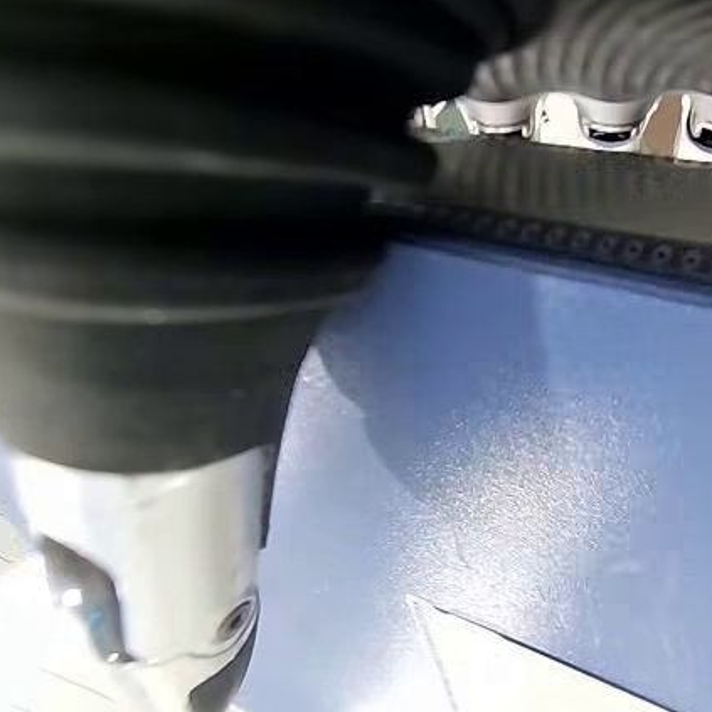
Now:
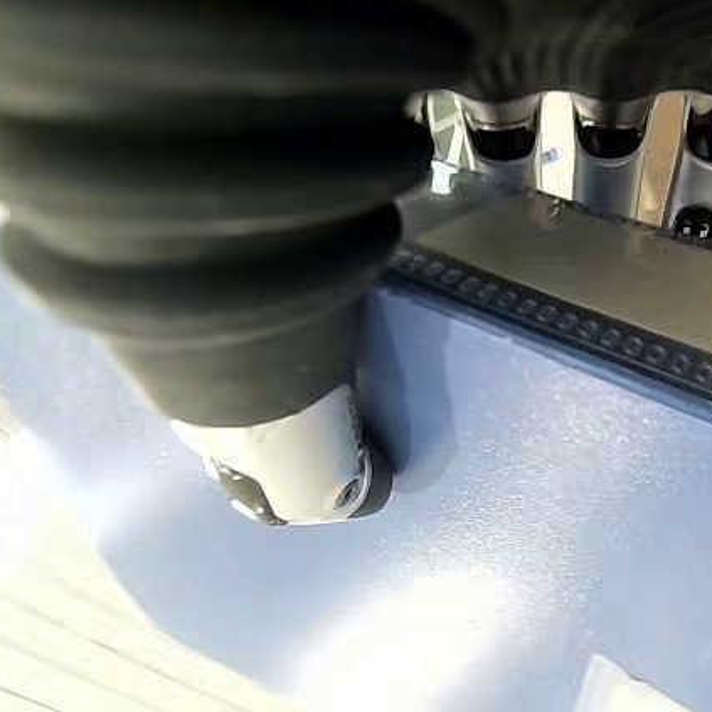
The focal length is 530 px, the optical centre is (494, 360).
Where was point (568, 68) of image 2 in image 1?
on the gripper
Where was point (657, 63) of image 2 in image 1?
on the gripper
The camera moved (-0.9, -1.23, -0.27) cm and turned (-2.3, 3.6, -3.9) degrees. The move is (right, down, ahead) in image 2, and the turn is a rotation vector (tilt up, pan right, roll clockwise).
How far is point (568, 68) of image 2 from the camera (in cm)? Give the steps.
In image 1: it moves with the camera, so can't triangulate
Estimated depth ≈ 7.7 cm
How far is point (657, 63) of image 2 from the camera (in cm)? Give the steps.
In image 1: it moves with the camera, so can't triangulate
Estimated depth ≈ 7.8 cm
